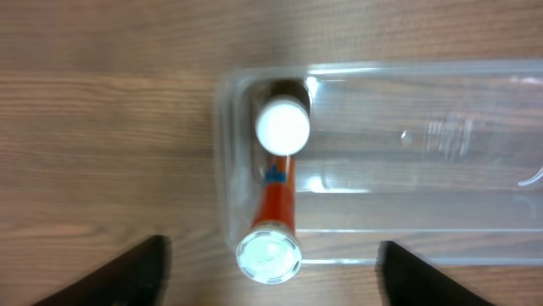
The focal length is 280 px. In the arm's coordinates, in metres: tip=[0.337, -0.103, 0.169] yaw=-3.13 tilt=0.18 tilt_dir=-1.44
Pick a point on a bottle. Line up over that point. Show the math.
Bottle: pixel (270, 250)
Going straight down, the gripper lands at: (276, 138)
Error right in the image ≈ 0.000 m
Error up in the image ≈ -0.029 m
Image right, in the arm's axes = (cos(yaw), sin(yaw)) = (cos(-3.13), sin(-3.13)) = (-1.000, -0.012)
Image up, in the arm's axes = (-sin(yaw), cos(yaw)) = (0.012, -1.000)
Move = error right × image right + error up × image up = 0.000 × (-1.000, -0.012) + (-0.029) × (0.012, -1.000) = (0.000, 0.029) m
Goal = tip + move = (0.337, -0.103) + (0.000, 0.029) = (0.337, -0.074) m
Distance to move = √(0.000² + 0.029²) = 0.029 m
Lined up to begin with (within 0.02 m)? 0.029 ≥ 0.02, so no
